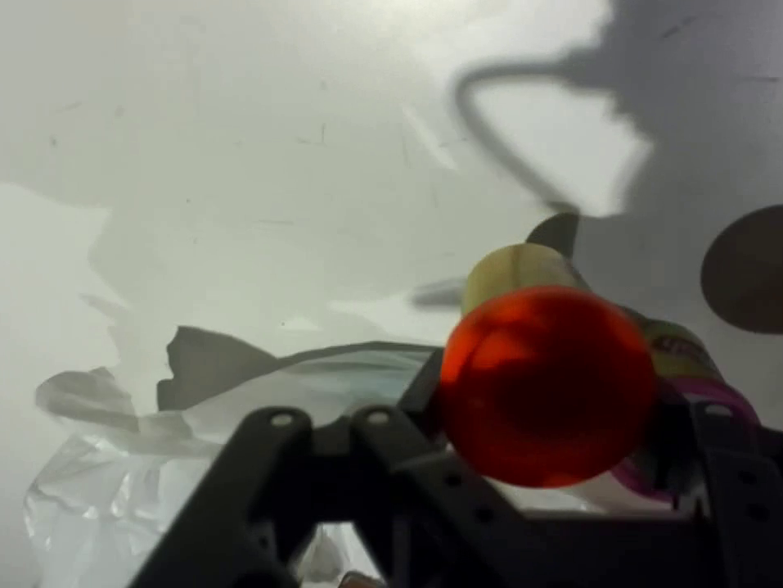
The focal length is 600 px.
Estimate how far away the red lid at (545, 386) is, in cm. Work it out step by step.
True span ≈ 5.0 cm
Endpoints: (442, 421), (647, 353)
Span in the image = sqrt((647 - 442)^2 + (421 - 353)^2) = 216 px
Depth = focal length * true span / span in the image = 600 * 5.0 / 216 = 13.9 cm
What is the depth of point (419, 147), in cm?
23.0
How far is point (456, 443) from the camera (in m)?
0.146
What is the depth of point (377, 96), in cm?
22.5
